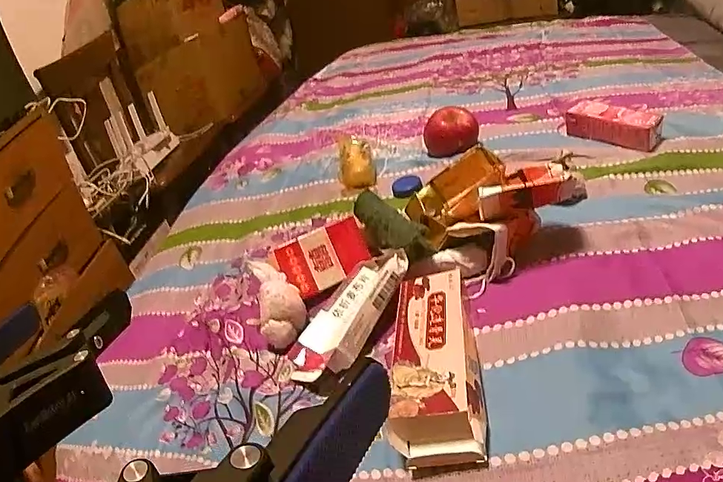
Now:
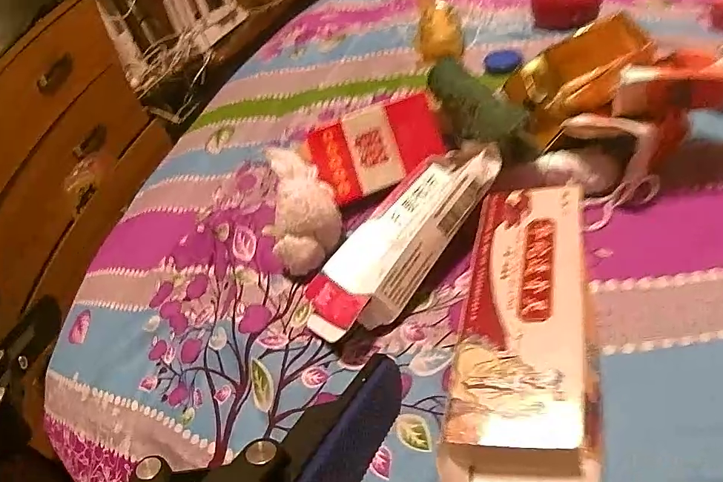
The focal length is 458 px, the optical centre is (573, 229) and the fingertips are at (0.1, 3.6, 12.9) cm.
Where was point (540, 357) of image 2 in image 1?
[440, 367]
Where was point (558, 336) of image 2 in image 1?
[450, 354]
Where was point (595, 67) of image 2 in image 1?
[465, 188]
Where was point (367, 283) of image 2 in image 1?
[330, 344]
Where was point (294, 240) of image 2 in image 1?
[276, 323]
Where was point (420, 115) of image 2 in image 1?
[350, 233]
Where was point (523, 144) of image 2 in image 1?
[423, 247]
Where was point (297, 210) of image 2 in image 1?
[277, 302]
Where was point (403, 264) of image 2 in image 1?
[353, 329]
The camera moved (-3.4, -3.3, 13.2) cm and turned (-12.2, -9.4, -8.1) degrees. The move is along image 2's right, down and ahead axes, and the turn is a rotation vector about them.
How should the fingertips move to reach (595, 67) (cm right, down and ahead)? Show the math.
Same point in image 1: (465, 188)
Lens distortion: too large to triangulate
Estimated depth ≈ 28.4 cm
Right of the camera ≈ 1.4 cm
Down from the camera ≈ -10.5 cm
Offset = (right, down, depth) - fingertips = (1.4, -10.5, 28.4) - (0.1, 3.6, 12.9) = (1.3, -14.1, 15.5) cm
Between the fingers? no
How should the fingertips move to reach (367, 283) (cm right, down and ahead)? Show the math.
Same point in image 1: (330, 344)
Lens distortion: too large to triangulate
Estimated depth ≈ 21.9 cm
Right of the camera ≈ -10.7 cm
Down from the camera ≈ 2.8 cm
Offset = (right, down, depth) - fingertips = (-10.7, 2.8, 21.9) - (0.1, 3.6, 12.9) = (-10.8, -0.8, 9.0) cm
Between the fingers? no
